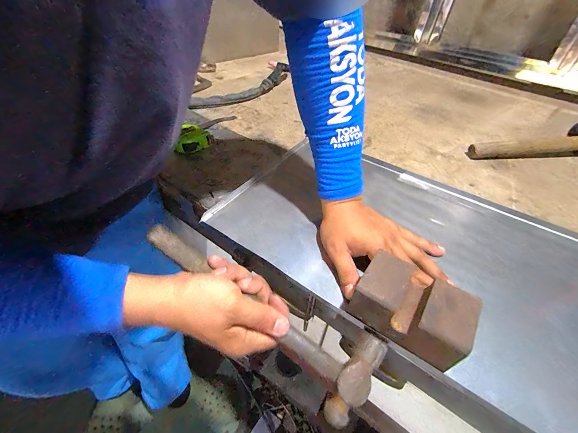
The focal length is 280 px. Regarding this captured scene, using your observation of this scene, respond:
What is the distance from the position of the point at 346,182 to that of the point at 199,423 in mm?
922

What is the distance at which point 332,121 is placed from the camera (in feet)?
1.098

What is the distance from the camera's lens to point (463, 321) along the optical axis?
0.832ft

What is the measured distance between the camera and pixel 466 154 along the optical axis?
22.81 inches

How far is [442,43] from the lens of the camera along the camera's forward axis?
3.393 ft

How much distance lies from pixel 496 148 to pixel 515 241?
213 mm

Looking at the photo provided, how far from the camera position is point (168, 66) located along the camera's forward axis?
0.717 feet

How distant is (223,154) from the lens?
1.773 ft

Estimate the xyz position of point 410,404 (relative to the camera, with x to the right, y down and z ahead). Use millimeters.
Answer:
(192, 296, 435)

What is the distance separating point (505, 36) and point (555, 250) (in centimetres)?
155.1

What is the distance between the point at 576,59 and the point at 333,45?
86.3cm

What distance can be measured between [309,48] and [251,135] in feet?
1.031

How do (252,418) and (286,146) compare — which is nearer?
(286,146)

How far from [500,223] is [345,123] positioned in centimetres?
32.4

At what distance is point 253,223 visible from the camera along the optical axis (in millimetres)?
418

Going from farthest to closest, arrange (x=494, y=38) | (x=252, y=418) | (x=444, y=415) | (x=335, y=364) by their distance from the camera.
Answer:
1. (x=494, y=38)
2. (x=252, y=418)
3. (x=444, y=415)
4. (x=335, y=364)

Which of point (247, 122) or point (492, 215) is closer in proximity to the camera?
point (492, 215)

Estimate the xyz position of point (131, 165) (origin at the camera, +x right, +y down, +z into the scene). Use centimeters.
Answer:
(-17.1, -5.5, 30.0)

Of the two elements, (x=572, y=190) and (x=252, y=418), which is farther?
(x=252, y=418)

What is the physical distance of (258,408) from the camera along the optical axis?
0.900 metres

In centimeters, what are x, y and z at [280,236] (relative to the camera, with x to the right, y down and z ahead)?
(-1.2, 3.0, 40.4)

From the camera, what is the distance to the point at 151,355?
725 millimetres

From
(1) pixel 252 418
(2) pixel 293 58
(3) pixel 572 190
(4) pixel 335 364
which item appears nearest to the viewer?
(4) pixel 335 364
